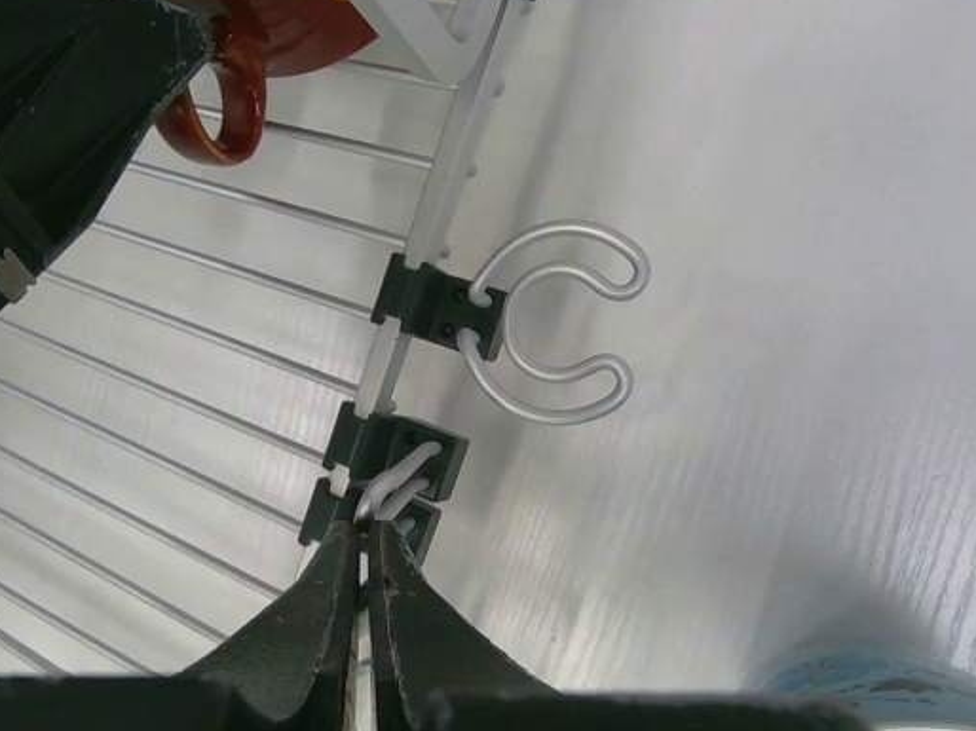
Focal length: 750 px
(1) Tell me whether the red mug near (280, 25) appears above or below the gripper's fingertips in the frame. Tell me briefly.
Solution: The red mug near (280, 25) appears above the gripper's fingertips in the frame.
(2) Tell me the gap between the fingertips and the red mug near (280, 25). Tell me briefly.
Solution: I estimate 15.1 cm.
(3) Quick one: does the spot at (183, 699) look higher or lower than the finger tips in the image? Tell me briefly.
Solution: In the image, the spot at (183, 699) appears lower than the finger tips.
